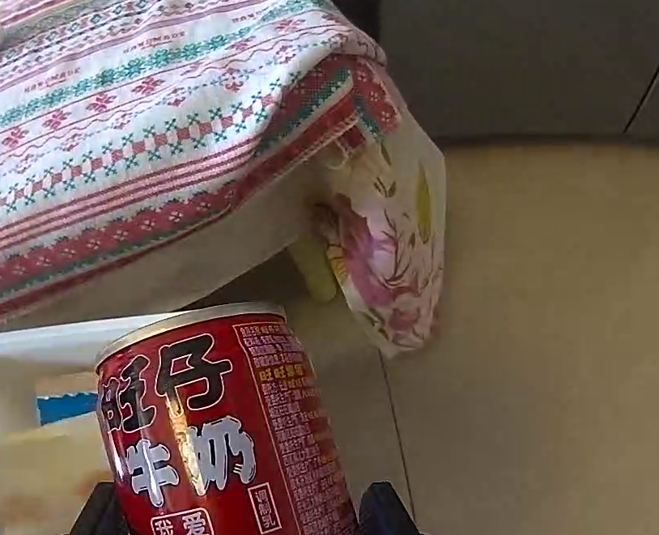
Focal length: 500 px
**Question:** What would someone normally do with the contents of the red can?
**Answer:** Drink them

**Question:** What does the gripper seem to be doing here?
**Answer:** It seems to be holding or moving a red drink can.

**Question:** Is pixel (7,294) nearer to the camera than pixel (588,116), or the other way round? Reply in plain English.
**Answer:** Pixel (7,294) is closer.

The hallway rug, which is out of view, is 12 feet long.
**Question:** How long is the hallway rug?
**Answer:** 12 feet

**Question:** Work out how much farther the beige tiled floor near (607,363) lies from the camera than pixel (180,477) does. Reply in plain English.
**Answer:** 430 millimeters, approximately.

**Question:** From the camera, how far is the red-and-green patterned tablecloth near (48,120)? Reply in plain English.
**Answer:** Maybe 248 millimeters.

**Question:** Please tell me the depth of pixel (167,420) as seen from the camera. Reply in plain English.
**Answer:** Roughly 86 millimeters from the viewpoint.

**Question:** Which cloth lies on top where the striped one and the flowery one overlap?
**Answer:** The striped one

